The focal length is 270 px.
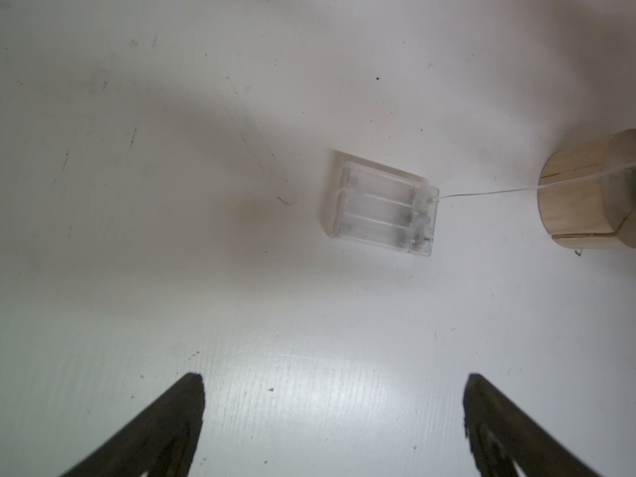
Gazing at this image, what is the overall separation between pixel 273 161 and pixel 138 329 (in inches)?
5.12

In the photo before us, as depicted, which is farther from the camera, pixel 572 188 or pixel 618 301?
pixel 618 301

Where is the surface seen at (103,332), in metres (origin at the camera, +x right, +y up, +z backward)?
(-0.125, -0.052, -0.165)

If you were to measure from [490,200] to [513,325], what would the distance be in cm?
10.9

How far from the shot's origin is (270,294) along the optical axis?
186 millimetres

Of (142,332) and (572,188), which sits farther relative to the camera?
(572,188)

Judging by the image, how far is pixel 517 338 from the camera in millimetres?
231

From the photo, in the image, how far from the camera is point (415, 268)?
0.693ft

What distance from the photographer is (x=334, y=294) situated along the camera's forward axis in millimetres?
195

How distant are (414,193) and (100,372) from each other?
0.23 m

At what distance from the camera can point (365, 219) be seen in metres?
0.19

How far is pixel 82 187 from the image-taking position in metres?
0.16

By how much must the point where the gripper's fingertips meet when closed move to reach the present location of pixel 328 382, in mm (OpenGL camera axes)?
(2, -48, -98)

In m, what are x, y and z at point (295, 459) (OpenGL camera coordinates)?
(-0.015, -0.144, -0.187)

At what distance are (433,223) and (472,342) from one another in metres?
0.10

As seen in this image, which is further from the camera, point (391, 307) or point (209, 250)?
point (391, 307)

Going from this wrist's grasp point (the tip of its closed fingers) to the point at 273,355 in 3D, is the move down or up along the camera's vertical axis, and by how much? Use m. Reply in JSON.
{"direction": "down", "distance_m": 0.025}

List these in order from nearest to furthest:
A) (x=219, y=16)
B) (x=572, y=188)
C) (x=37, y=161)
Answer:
(x=37, y=161), (x=219, y=16), (x=572, y=188)

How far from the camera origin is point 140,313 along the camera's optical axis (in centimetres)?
16.9

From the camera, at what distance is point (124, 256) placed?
0.17 m

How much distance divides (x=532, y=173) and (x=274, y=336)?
0.27 m

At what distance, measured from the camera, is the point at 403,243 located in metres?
0.20

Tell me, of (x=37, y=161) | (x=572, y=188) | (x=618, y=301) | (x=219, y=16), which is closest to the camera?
(x=37, y=161)

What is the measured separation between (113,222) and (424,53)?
25.7 cm

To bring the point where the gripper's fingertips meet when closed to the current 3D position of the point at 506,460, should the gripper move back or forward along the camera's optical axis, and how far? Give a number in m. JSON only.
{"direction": "back", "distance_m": 0.023}

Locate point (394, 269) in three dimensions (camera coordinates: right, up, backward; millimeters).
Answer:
(61, -23, -207)

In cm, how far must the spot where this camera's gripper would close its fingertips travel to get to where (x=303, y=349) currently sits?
9.8
